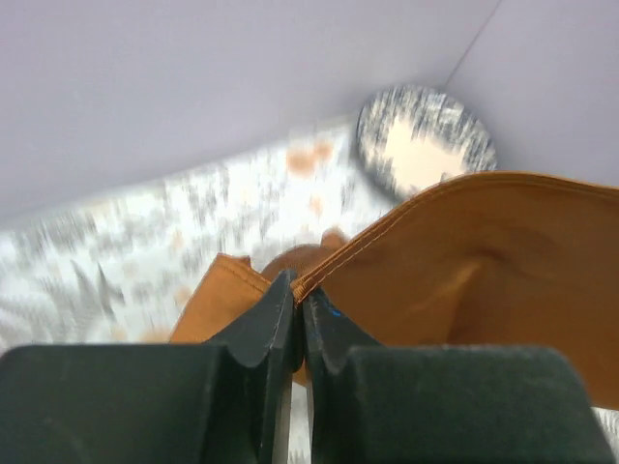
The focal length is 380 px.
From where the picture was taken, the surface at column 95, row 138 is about 37.7 cm away.
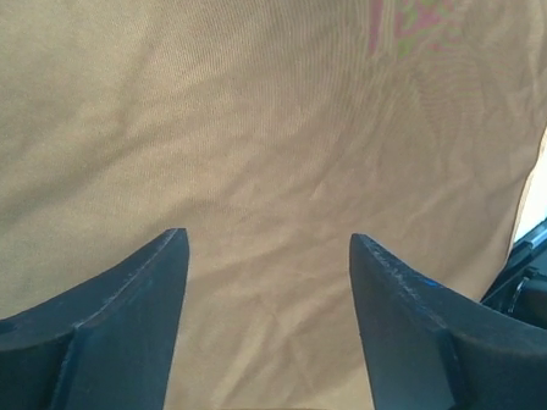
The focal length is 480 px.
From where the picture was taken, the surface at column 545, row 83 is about 40.3 cm away.
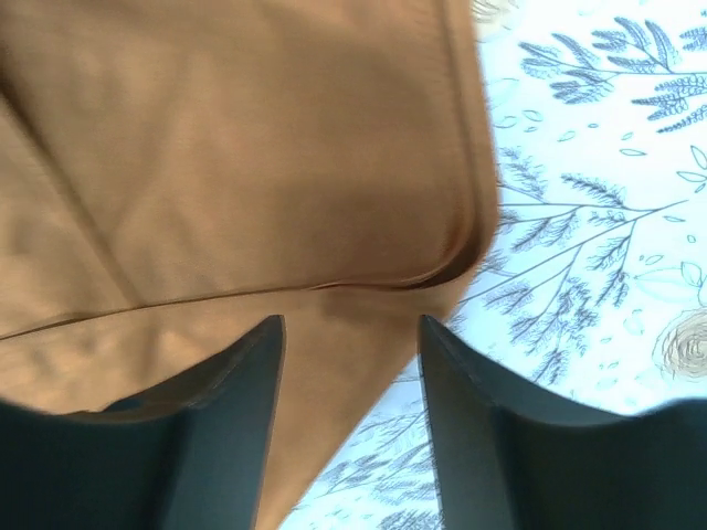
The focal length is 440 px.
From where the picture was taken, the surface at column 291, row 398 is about 18.9 cm away.
